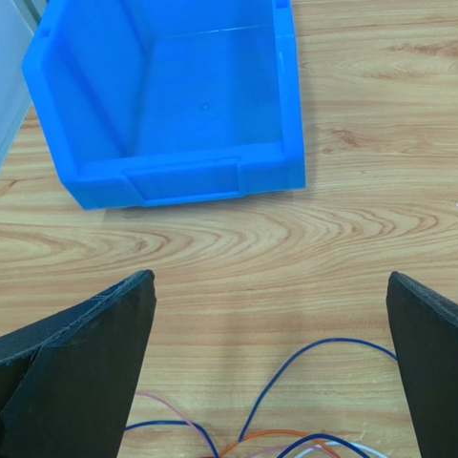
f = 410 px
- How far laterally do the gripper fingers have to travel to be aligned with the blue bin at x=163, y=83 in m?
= left: 0.102
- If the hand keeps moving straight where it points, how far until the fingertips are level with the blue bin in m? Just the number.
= 0.265
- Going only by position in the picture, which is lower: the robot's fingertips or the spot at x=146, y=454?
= the spot at x=146, y=454
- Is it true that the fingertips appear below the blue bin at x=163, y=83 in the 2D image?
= yes
